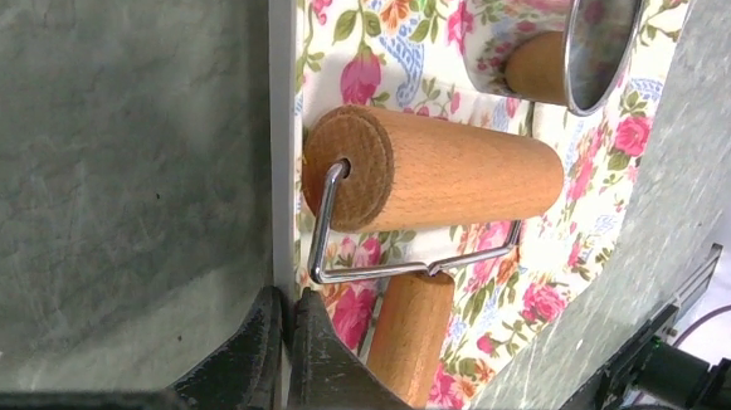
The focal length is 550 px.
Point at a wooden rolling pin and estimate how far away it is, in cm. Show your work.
Location: (440, 172)
Edges: (432, 118), (432, 227)
Apparent span = 227 - 118 = 109 px
True span ≈ 2.7 cm
Depth = focal length × true span / apparent span = 550 × 2.7 / 109 = 13.6 cm
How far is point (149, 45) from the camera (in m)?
0.125
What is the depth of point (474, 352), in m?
0.242
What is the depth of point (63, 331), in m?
0.136
